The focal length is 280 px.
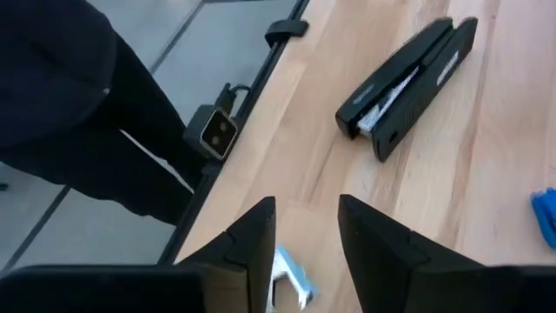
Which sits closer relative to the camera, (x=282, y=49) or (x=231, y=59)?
(x=282, y=49)

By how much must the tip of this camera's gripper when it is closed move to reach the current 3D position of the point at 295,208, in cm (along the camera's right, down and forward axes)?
(0.5, 2.9, 16.0)

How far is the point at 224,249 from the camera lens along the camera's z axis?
64mm

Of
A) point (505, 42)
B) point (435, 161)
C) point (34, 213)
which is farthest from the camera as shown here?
point (34, 213)

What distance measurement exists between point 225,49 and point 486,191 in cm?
187.3

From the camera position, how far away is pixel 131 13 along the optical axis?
260.3 centimetres

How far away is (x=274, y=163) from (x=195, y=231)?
0.109m

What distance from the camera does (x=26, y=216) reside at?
179.6 centimetres

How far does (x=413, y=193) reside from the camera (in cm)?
23.8

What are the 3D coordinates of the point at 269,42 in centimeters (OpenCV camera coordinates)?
(-1.4, -16.7, 40.4)

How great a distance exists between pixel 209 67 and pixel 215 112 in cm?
166.7

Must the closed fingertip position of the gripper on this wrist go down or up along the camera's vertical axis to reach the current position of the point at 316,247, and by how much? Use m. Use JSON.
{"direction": "down", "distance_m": 0.059}

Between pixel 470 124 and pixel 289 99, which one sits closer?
pixel 470 124

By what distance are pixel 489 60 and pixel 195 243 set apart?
13.54 inches

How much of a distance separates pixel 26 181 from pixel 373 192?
101.06 inches

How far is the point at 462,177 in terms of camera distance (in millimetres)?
231

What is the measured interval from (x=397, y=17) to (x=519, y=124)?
185 millimetres

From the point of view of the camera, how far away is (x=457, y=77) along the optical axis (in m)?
0.274

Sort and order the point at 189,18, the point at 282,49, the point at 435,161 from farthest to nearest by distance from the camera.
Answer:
the point at 189,18 > the point at 282,49 > the point at 435,161

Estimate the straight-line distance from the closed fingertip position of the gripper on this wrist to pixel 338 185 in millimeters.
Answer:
162

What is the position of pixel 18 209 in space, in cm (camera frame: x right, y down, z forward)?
(-174.0, 34.6, 185.8)

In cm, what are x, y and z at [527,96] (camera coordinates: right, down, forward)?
(21.7, -5.4, 24.3)

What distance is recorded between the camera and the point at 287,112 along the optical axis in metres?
0.327

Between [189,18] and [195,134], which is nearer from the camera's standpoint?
[195,134]

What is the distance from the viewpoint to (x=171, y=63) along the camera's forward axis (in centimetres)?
200.1

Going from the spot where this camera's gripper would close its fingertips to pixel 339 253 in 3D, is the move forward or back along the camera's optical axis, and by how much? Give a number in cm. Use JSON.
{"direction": "forward", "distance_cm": 12.7}

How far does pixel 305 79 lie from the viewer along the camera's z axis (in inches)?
13.41
